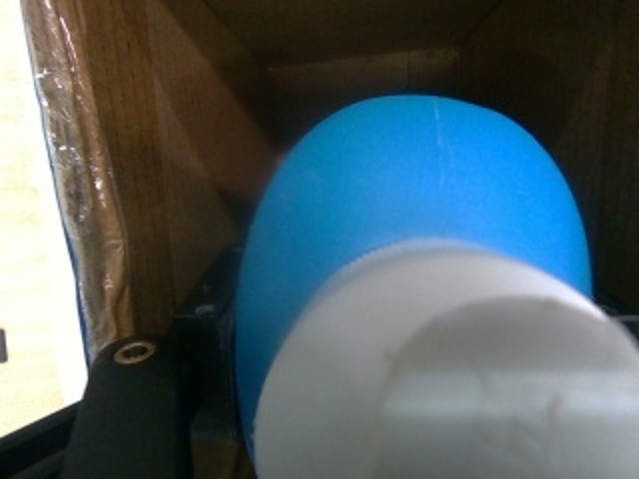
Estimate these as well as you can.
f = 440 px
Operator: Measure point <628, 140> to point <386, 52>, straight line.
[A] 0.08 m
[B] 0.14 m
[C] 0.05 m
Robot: [B] 0.14 m
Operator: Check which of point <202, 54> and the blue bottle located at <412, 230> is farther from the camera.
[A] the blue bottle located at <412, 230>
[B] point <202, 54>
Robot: [B] point <202, 54>
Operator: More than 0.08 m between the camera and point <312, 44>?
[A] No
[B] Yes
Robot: [B] Yes
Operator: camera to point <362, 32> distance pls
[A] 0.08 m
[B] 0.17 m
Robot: [B] 0.17 m
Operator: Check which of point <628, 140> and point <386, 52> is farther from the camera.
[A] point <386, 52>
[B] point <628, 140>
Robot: [A] point <386, 52>
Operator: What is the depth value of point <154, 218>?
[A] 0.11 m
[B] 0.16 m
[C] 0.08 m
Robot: [C] 0.08 m
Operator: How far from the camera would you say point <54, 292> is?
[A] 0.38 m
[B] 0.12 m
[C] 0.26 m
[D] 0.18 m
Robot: [C] 0.26 m
